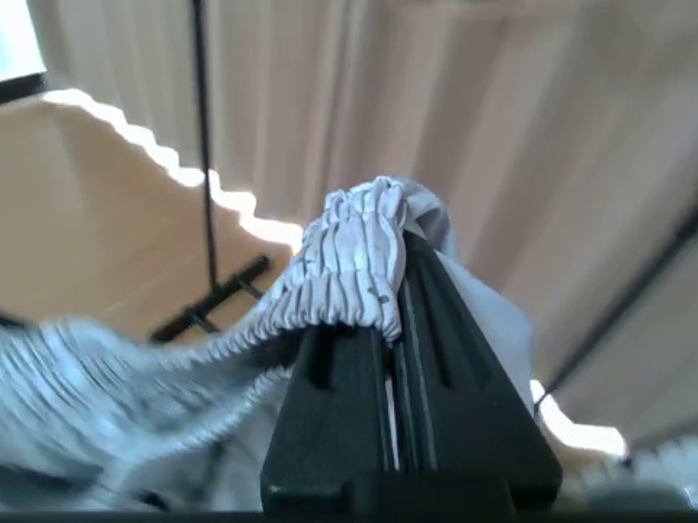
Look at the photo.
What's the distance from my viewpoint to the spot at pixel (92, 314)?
Approximately 1092 millimeters.
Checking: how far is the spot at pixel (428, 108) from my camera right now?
829 millimeters from the camera.
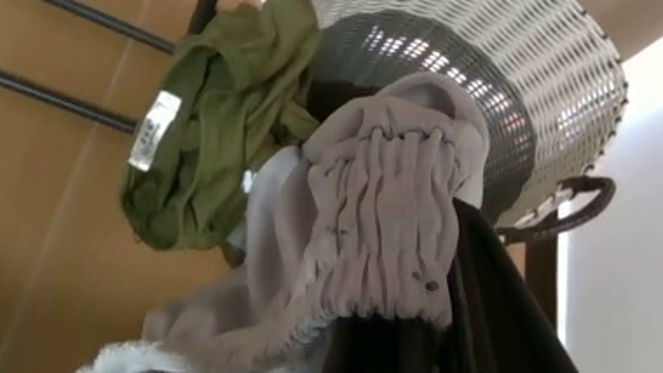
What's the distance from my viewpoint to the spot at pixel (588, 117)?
Approximately 687 millimeters.
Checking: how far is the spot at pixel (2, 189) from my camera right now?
730 millimeters from the camera.
